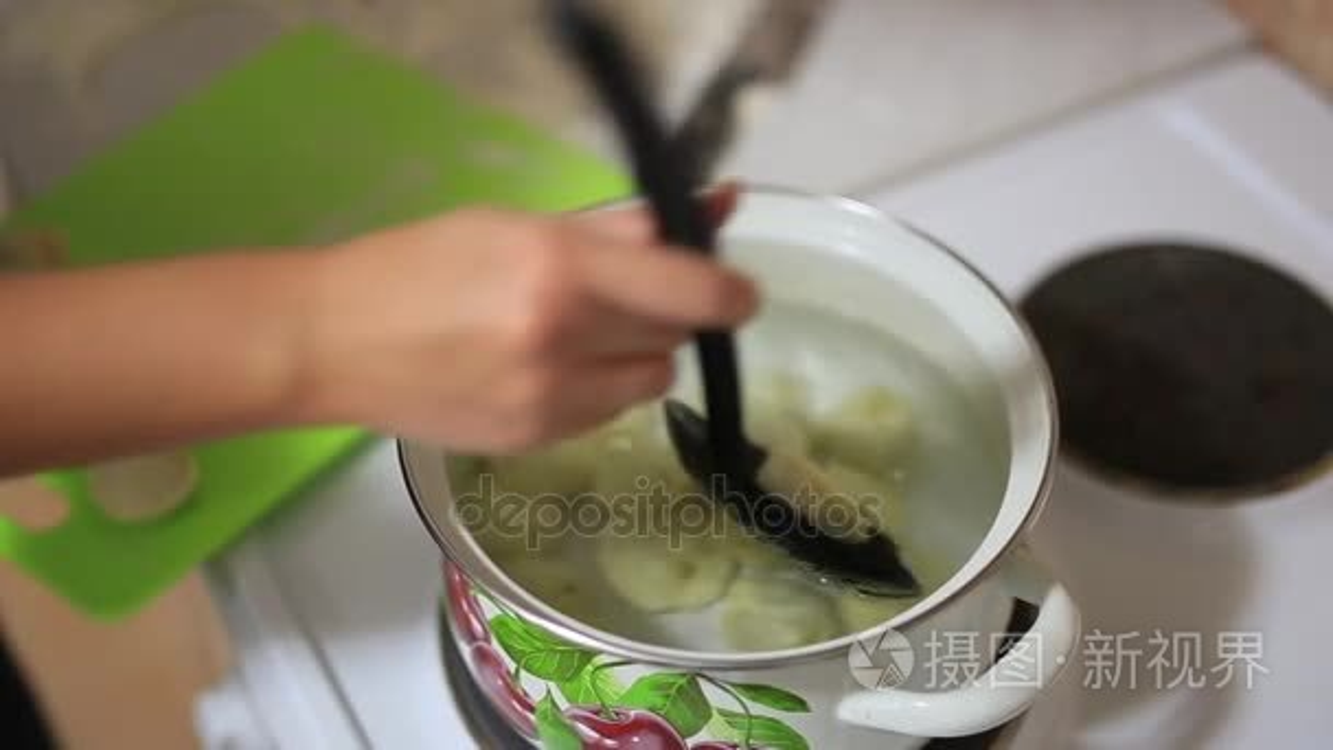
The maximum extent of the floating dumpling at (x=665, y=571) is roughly 4.8 cm.
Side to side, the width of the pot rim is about 17.9 cm.
